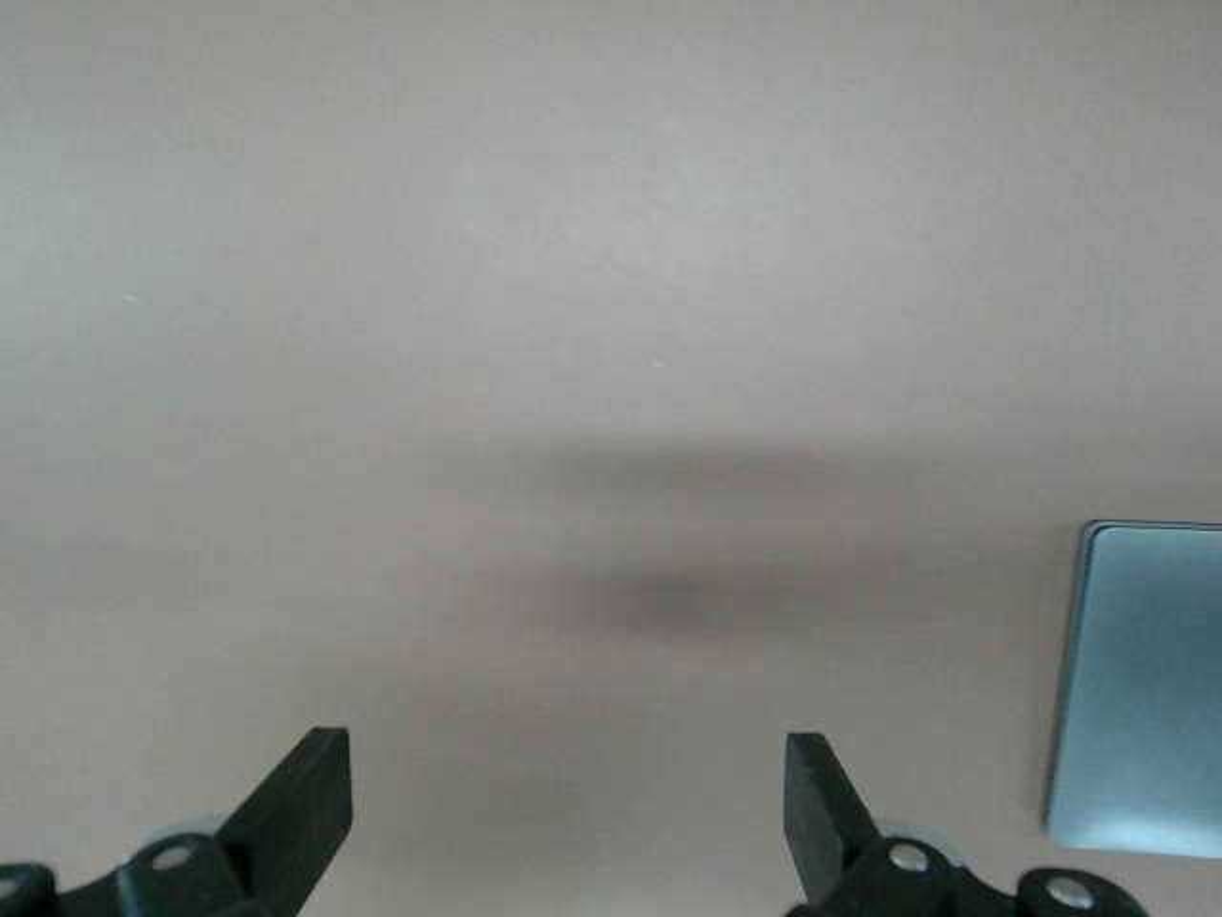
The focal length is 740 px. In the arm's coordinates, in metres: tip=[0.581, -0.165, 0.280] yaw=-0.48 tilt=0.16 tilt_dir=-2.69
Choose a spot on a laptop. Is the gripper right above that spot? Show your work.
Laptop: at (1146, 690)
Where the gripper would land: (646, 466)
Error right in the picture ~ 0.295 m
Error up in the picture ~ -0.134 m
Picture right, in the arm's axes = (cos(yaw), sin(yaw)) = (cos(-0.48), sin(-0.48)) = (0.887, -0.462)
Picture up, in the arm's axes = (-sin(yaw), cos(yaw)) = (0.462, 0.887)
Move = error right * picture right + error up * picture up = 0.295 * (0.887, -0.462) + (-0.134) * (0.462, 0.887) = (0.200, -0.255) m
New position = tip + move = (0.581, -0.165) + (0.200, -0.255) = (0.781, -0.420) m
Distance to move = sqrt(0.200**2 + (-0.255)**2) = 0.324 m
Lined up (within 0.02 m)? 0.324 >= 0.02, so no
